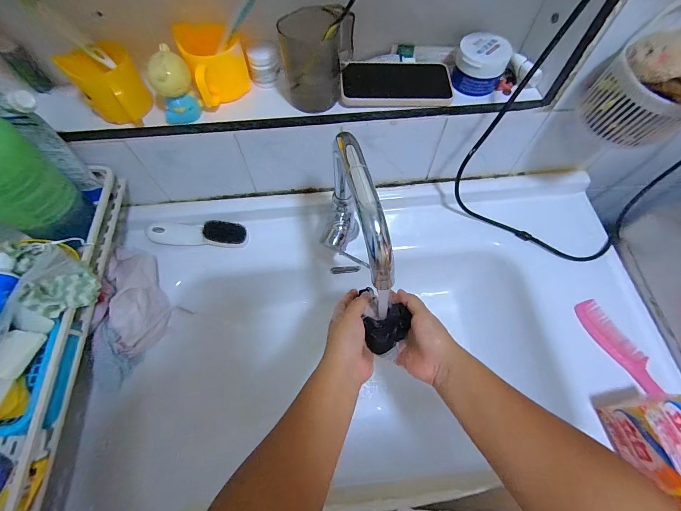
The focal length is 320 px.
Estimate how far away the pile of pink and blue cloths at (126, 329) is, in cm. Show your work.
Opposite edges: (150, 254), (111, 390)
Physical size ≈ 20.7 cm
Size in pixels = sqrt((150 - 111)^2 + (390 - 254)^2) = 141 px
Distance = focal length * physical size / size in pixels = 320 * 20.7 / 141 = 47.0 cm
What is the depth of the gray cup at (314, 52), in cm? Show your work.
Opposite edges: (311, 5), (311, 113)
Physical size ≈ 13.8 cm
Size in pixels = 113 - 5 = 108 px
Distance = focal length * physical size / size in pixels = 320 * 13.8 / 108 = 40.9 cm
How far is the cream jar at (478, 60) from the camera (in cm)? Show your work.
Opposite edges: (482, 32), (482, 96)
Physical size ≈ 8.8 cm
Size in pixels = 96 - 32 = 64 px
Distance = focal length * physical size / size in pixels = 320 * 8.8 / 64 = 44.0 cm
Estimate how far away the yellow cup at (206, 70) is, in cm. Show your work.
Opposite edges: (184, 21), (216, 108)
Physical size ≈ 12.2 cm
Size in pixels = sqrt((216 - 184)^2 + (108 - 21)^2) = 93 px
Distance = focal length * physical size / size in pixels = 320 * 12.2 / 93 = 42.0 cm
